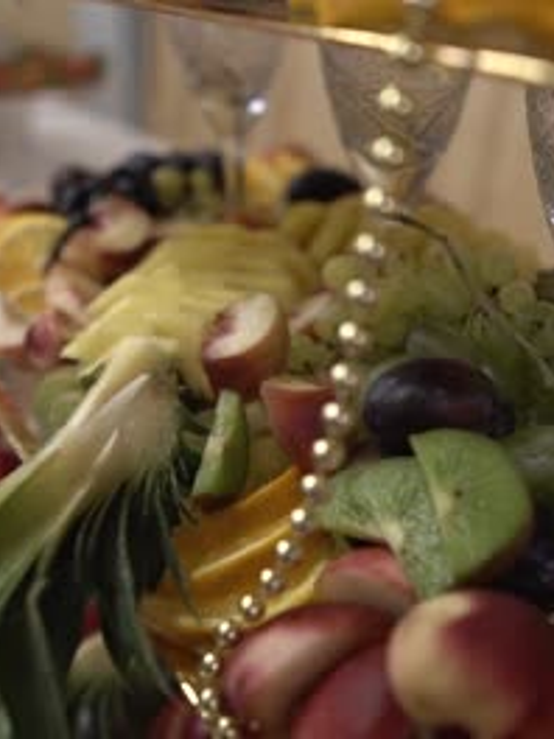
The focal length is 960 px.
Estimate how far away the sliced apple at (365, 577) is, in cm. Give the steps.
Opposite edges: (317, 579), (416, 599)
True size ≈ 4.2 cm
Size in pixels = sqrt((416 - 317)^2 + (599 - 579)^2) = 101 px
Depth = focal length * true size / size in pixels = 960 * 4.2 / 101 = 39.9 cm
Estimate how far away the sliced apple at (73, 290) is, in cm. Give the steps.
Opposite edges: (44, 279), (91, 303)
True size ≈ 3.7 cm
Size in pixels = sqrt((91 - 44)^2 + (303 - 279)^2) = 53 px
Depth = focal length * true size / size in pixels = 960 * 3.7 / 53 = 67.0 cm
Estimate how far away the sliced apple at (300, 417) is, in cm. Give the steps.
Opposite edges: (301, 377), (301, 470)
True size ≈ 4.5 cm
Size in pixels = 470 - 377 = 93 px
Depth = focal length * true size / size in pixels = 960 * 4.5 / 93 = 46.5 cm
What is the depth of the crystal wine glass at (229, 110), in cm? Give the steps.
Opposite edges: (270, 34), (229, 214)
True size ≈ 15.8 cm
Size in pixels = sqrt((270 - 229)^2 + (214 - 34)^2) = 185 px
Depth = focal length * true size / size in pixels = 960 * 15.8 / 185 = 82.0 cm
